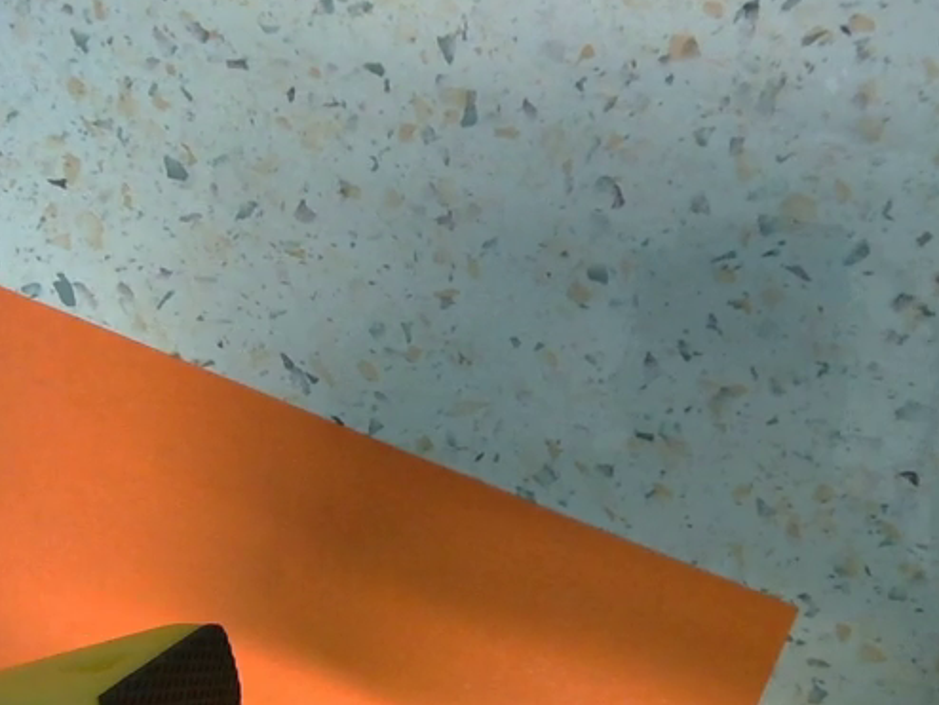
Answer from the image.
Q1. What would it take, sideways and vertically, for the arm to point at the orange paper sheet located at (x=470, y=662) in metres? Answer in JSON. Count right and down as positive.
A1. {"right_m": -0.017, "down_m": 0.010}

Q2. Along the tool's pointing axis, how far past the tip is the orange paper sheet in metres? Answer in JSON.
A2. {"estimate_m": 0.010}

